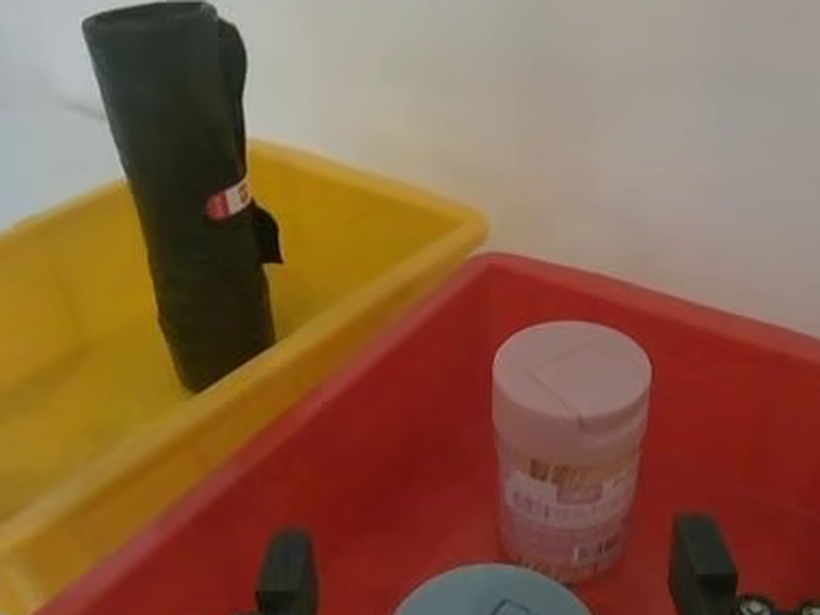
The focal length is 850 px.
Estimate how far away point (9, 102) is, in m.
0.741
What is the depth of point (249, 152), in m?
0.435
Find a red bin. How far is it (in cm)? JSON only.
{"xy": [311, 499], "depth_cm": 28.1}
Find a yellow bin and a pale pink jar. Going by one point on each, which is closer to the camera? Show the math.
Yellow bin: pixel (29, 387), depth ≈ 38.8 cm
Pale pink jar: pixel (575, 443), depth ≈ 25.0 cm
Comparison: 25.0 < 38.8
Answer: pale pink jar
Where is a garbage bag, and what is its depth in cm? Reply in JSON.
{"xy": [186, 184], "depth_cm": 32.3}
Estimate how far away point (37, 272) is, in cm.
38.2
